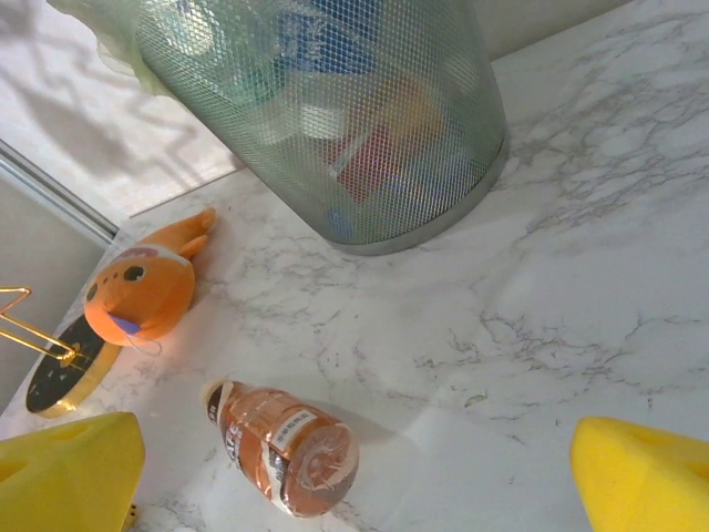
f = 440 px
Direction to move the gripper sideways, toward the orange plush toy: left.
Horizontal side of the amber-brown plastic bottle where the fingertips appear: right
To reach the orange plush toy, the bin at x=360, y=105 would have to move horizontally in the image, toward the left.
Sliding the orange plush toy over to the amber-brown plastic bottle would move it in the image in this vertical direction: down.
In image terms, the vertical direction the bin at x=360, y=105 must move to reach the orange plush toy is down.
